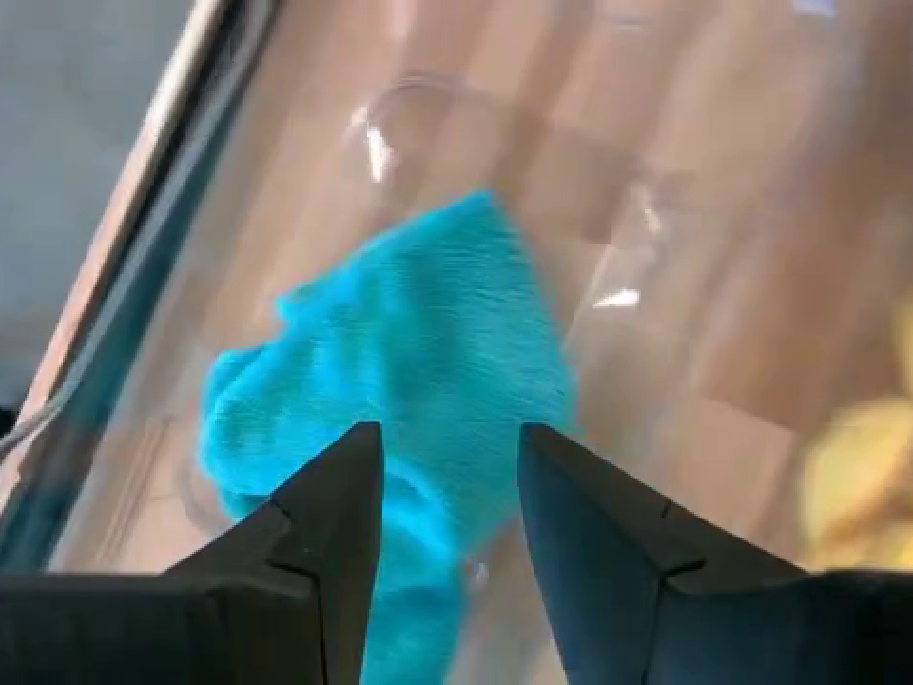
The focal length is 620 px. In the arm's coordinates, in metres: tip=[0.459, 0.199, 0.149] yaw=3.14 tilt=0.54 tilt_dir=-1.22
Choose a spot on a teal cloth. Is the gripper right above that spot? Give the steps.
Teal cloth: at (417, 349)
Spot straight below the gripper: (492, 451)
Error right in the picture ≈ -0.023 m
Error up in the picture ≈ 0.033 m
Picture right, in the arm's axes = (cos(yaw), sin(yaw)) = (cos(3.14), sin(3.14)) = (-1.000, 0.002)
Picture up, in the arm's axes = (-sin(yaw), cos(yaw)) = (-0.002, -1.000)
Move = error right × picture right + error up × picture up = -0.023 × (-1.000, 0.002) + 0.033 × (-0.002, -1.000) = (0.023, -0.033) m
Target = tip + move = (0.459, 0.199) + (0.023, -0.033) = (0.482, 0.166) m
Distance to move = √(0.023² + (-0.033)²) = 0.040 m
Lined up (within 0.02 m)? 0.040 ≥ 0.02, so no
